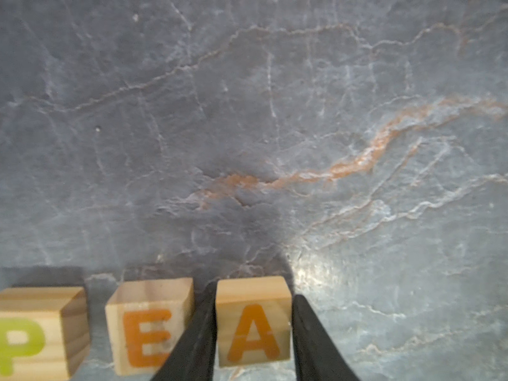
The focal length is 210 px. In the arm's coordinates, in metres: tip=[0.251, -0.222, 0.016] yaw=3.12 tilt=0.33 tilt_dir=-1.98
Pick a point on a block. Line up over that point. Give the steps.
Block: pixel (29, 324)
Where the gripper would land: (248, 308)
Error right in the image ~ -0.081 m
Error up in the image ~ 0.007 m (as if seen from straight overhead; perspective puts the point's pixel below the landing spot)
Image right, in the arm's axes = (cos(yaw), sin(yaw)) = (cos(3.12), sin(3.12)) = (-1.000, 0.022)
Image up, in the arm's axes = (-sin(yaw), cos(yaw)) = (-0.022, -1.000)
Move = error right * image right + error up * image up = -0.081 * (-1.000, 0.022) + 0.007 * (-0.022, -1.000) = (0.081, -0.009) m
New position = tip + move = (0.251, -0.222) + (0.081, -0.009) = (0.332, -0.231) m
Distance to move = sqrt(0.081**2 + (-0.009)**2) = 0.081 m
Lined up before moving (within 0.02 m)? 0.081 >= 0.02, so no
